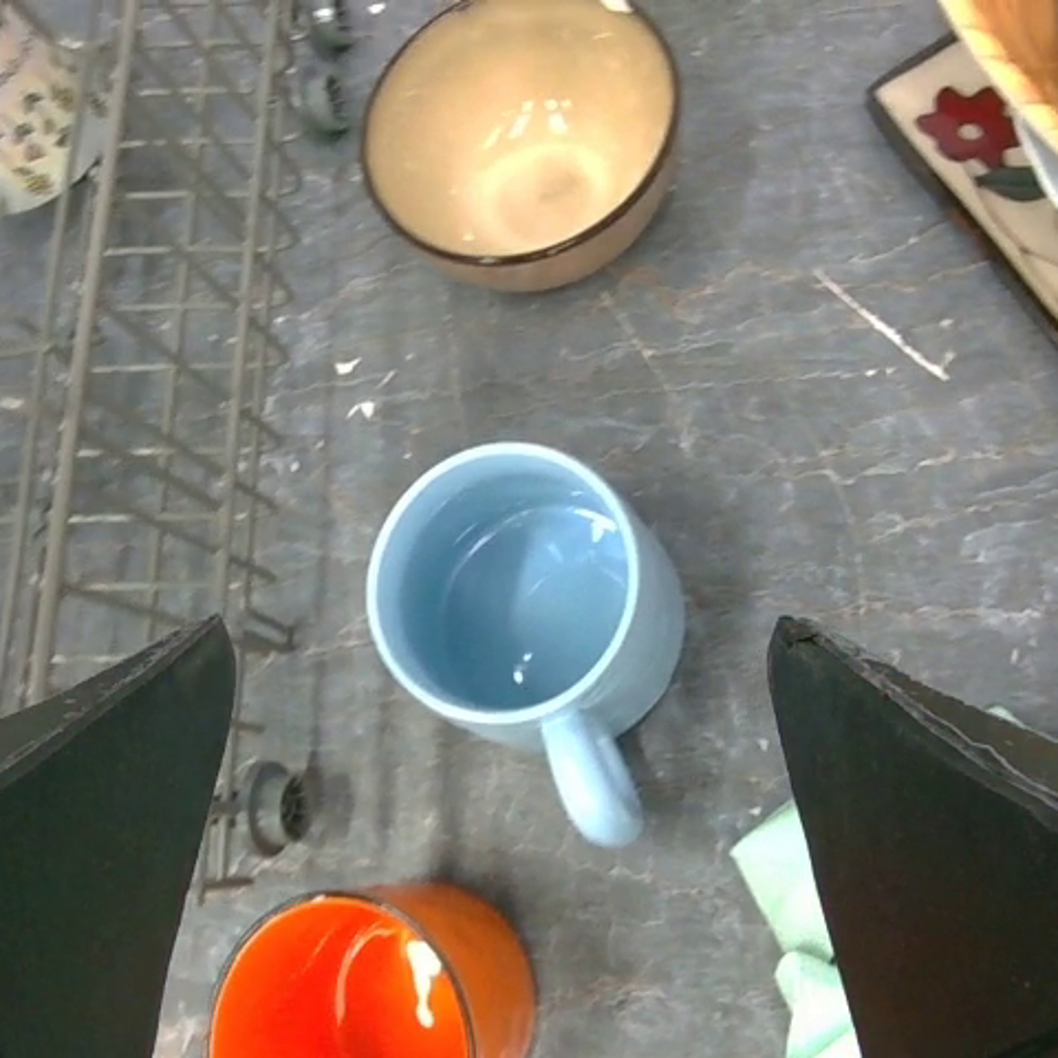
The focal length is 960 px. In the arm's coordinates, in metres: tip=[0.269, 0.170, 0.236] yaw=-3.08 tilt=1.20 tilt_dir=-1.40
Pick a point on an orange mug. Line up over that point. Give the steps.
Orange mug: pixel (380, 970)
Going straight down, the gripper lands at: (665, 747)
Gap right in the image ≈ -0.099 m
Gap up in the image ≈ -0.077 m
Image right, in the arm's axes = (cos(yaw), sin(yaw)) = (cos(-3.08), sin(-3.08)) = (-0.998, -0.062)
Image up, in the arm's axes = (-sin(yaw), cos(yaw)) = (0.062, -0.998)
Move = gap right · image right + gap up · image up = -0.099 · (-0.998, -0.062) + (-0.077) · (0.062, -0.998) = (0.094, 0.083) m
Goal = tip + move = (0.269, 0.170) + (0.094, 0.083) = (0.363, 0.253) m
Length of the move = √(0.094² + 0.083²) = 0.125 m
Lined up before the move (within 0.02 m)? 0.125 ≥ 0.02, so no
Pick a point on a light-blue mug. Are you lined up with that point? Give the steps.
Light-blue mug: pixel (523, 589)
Going straight down, the gripper lands at: (665, 747)
Gap right in the image ≈ -0.053 m
Gap up in the image ≈ 0.062 m
Image right, in the arm's axes = (cos(yaw), sin(yaw)) = (cos(-3.08), sin(-3.08)) = (-0.998, -0.062)
Image up, in the arm's axes = (-sin(yaw), cos(yaw)) = (0.062, -0.998)
Move = gap right · image right + gap up · image up = -0.053 · (-0.998, -0.062) + 0.062 · (0.062, -0.998) = (0.057, -0.059) m
Goal = tip + move = (0.269, 0.170) + (0.057, -0.059) = (0.326, 0.111) m
Length of the move = √(0.057² + (-0.059)²) = 0.082 m
Lined up (within 0.02 m)? 0.082 ≥ 0.02, so no
